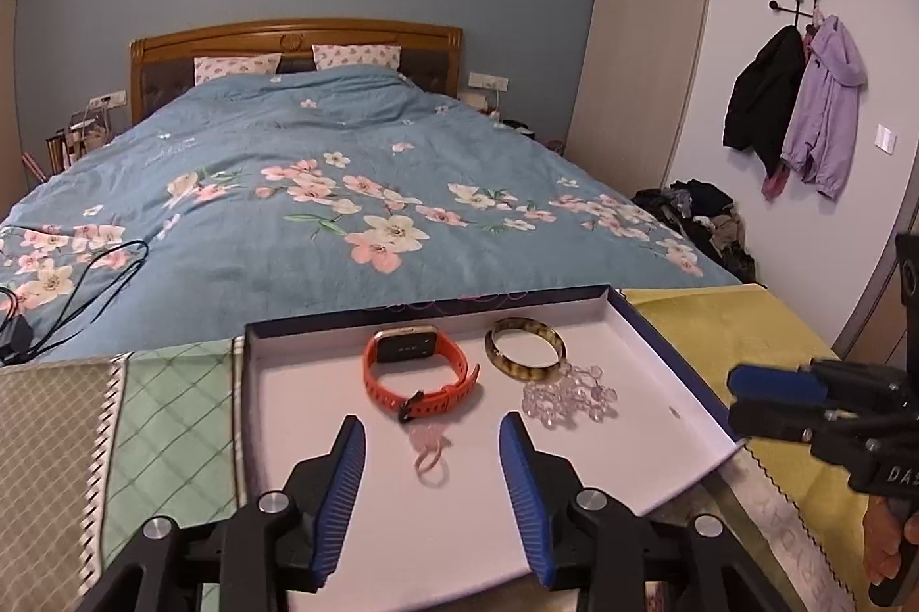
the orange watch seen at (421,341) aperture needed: 6.7 cm
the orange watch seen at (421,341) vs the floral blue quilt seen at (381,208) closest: the orange watch
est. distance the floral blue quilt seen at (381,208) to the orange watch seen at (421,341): 41.3 cm
